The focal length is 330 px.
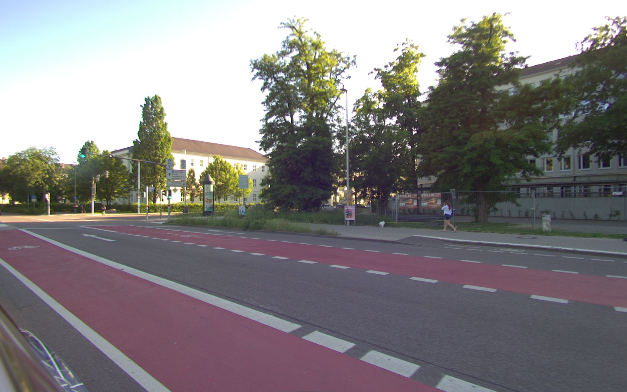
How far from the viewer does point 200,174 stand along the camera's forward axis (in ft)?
230

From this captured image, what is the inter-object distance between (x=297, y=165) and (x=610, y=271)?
76.3 ft

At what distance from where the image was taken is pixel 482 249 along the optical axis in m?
11.5

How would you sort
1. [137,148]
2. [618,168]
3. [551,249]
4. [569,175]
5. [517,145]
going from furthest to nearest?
[137,148]
[569,175]
[618,168]
[517,145]
[551,249]

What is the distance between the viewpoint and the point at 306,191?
30508 millimetres

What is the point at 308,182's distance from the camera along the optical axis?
30355 mm

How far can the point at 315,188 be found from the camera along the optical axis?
2965cm

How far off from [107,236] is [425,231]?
50.2 feet

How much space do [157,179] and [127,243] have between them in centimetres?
5117

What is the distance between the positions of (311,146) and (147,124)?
150 ft

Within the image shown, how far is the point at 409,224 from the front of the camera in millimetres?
19346

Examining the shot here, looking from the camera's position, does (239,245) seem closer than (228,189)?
Yes

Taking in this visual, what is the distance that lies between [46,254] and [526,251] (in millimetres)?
14883

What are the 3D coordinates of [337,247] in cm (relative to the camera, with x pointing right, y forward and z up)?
(101, 1144, -180)

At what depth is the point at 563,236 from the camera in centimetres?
1359

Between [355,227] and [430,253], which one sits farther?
[355,227]

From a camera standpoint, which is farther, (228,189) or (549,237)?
(228,189)

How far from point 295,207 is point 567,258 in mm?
20039

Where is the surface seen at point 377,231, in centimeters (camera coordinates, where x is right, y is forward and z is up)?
(362, 1708, -188)

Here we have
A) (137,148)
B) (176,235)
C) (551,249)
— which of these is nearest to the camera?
(551,249)

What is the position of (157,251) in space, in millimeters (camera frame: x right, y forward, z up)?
(-4703, 10115, -1706)

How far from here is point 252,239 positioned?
14.5m

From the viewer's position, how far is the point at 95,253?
9355mm
